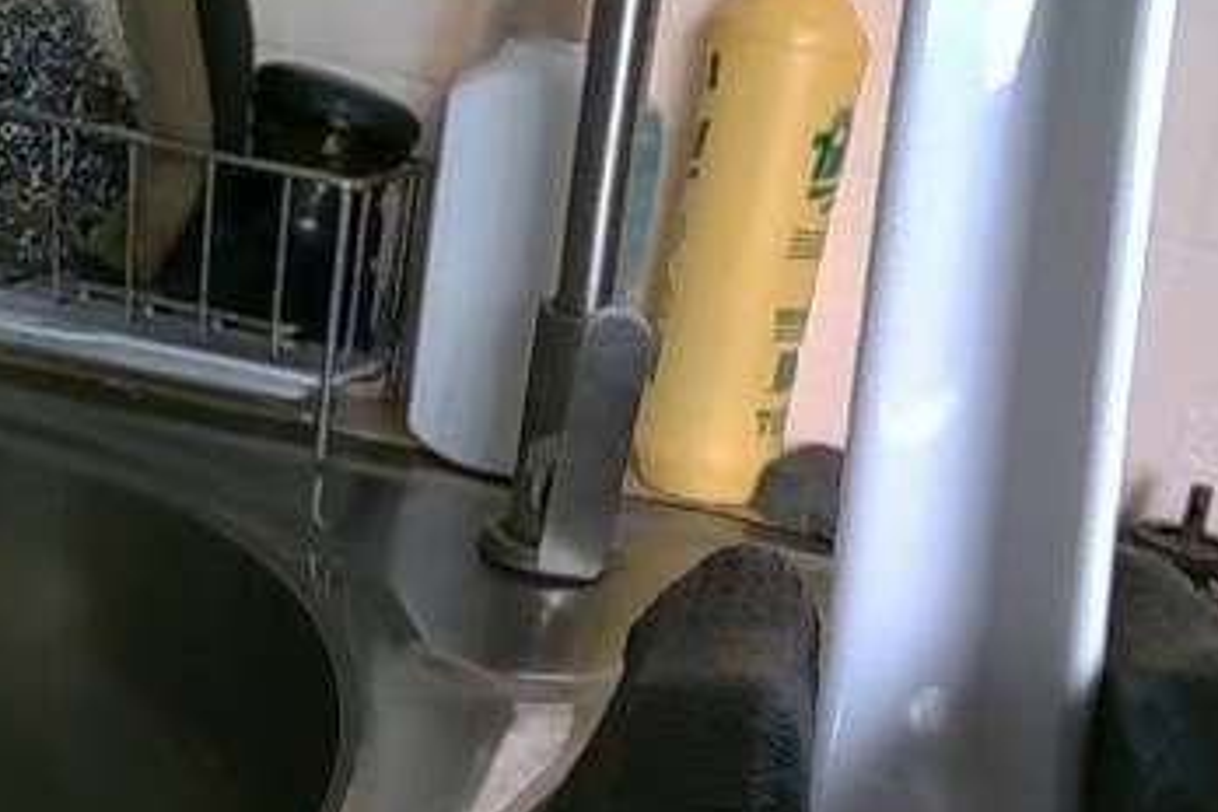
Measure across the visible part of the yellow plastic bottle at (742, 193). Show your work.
True size ≈ 4.7 cm
Endpoints: (686, 179), (832, 216)
Apparent size = √((832 − 686)² + (216 − 179)²) = 151 px
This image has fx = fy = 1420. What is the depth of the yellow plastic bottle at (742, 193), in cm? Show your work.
Depth = focal length × true size ÷ apparent size = 1420 × 4.7 ÷ 151 = 44.2 cm
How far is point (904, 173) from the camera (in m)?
0.092
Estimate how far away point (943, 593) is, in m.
0.088
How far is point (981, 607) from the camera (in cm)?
8.8
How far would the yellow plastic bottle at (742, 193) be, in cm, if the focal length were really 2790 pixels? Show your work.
Depth = focal length × true size ÷ apparent size = 2790 × 4.7 ÷ 151 = 86.8 cm
